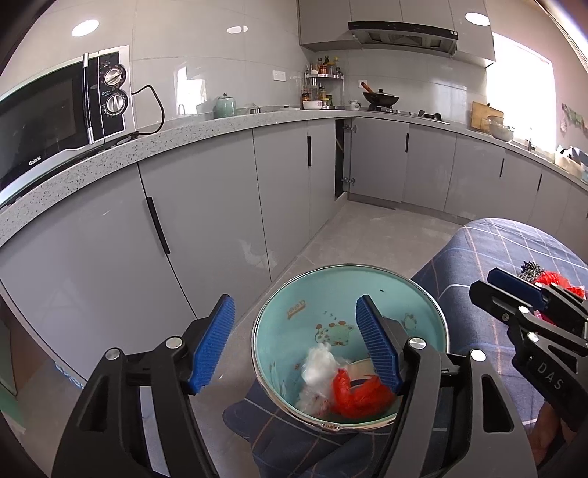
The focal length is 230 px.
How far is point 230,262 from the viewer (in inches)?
28.44

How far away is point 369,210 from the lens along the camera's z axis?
1.775 meters

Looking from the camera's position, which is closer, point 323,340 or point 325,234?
point 323,340

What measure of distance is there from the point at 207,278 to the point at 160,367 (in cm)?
62.8

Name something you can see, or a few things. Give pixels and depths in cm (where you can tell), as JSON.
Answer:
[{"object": "teal bin", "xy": [290, 312], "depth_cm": 30.5}, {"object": "blue plaid cloth", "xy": [496, 250]}]

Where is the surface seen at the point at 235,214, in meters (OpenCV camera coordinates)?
(-0.184, -0.085, 0.691)

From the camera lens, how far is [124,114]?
1.207ft

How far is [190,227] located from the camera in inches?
21.40

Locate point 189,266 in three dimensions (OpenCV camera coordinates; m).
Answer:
(-0.285, 0.066, 0.568)

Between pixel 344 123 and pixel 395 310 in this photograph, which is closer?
pixel 395 310

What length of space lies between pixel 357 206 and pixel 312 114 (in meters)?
1.062

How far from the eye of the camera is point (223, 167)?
590mm

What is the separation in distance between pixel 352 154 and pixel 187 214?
1528 mm

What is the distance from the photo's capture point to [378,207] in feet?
5.929

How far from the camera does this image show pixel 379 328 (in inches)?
3.43

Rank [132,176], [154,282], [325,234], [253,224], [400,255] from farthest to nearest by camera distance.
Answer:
[325,234], [400,255], [253,224], [154,282], [132,176]

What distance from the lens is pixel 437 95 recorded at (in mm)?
1457

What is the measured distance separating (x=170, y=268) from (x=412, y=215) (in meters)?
1.759
